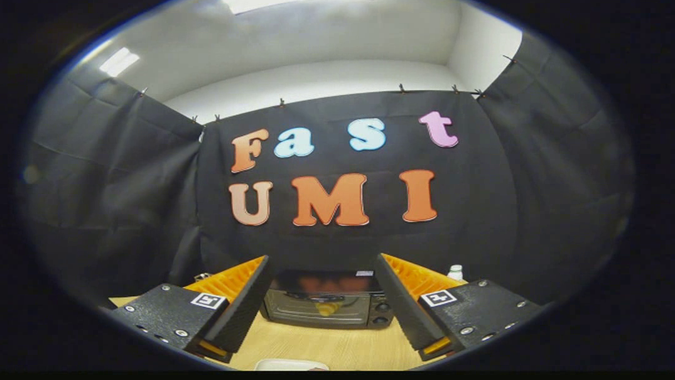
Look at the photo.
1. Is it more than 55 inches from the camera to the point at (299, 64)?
yes
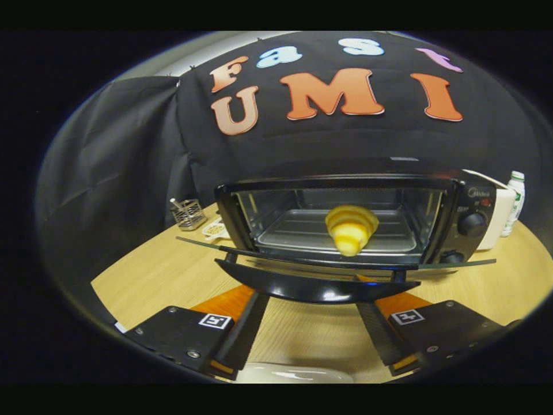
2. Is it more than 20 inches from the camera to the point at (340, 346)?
no
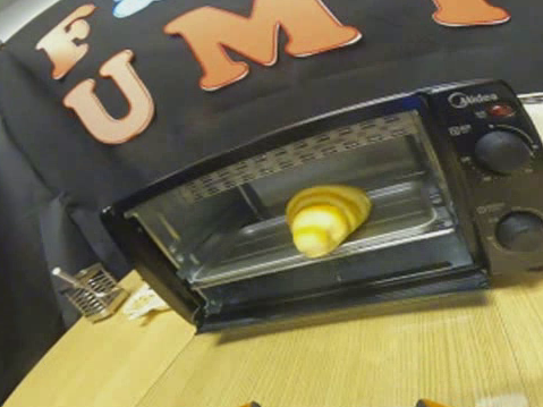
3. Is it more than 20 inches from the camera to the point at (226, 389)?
no
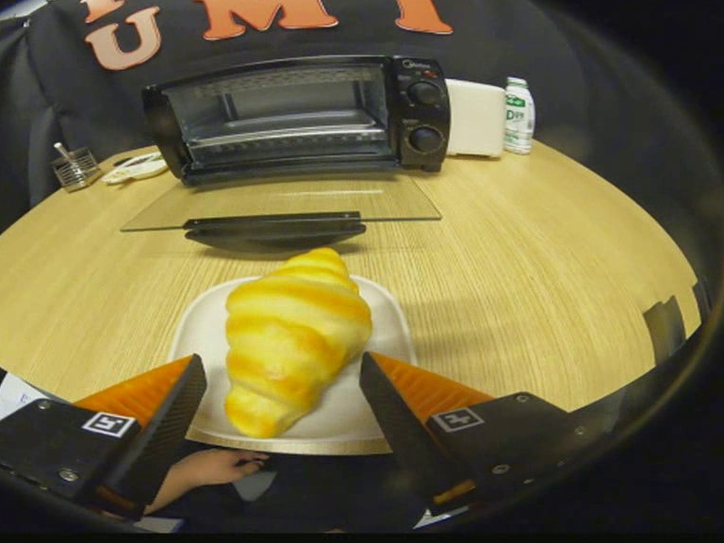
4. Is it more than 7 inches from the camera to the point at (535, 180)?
yes
